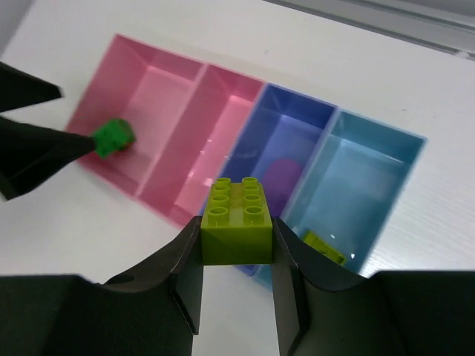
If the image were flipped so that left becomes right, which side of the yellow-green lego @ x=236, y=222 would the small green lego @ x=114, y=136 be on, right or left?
right
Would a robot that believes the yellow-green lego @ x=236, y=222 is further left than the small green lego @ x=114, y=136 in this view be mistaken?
yes
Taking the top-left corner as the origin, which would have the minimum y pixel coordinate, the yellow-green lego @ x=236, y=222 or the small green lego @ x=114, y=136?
the small green lego
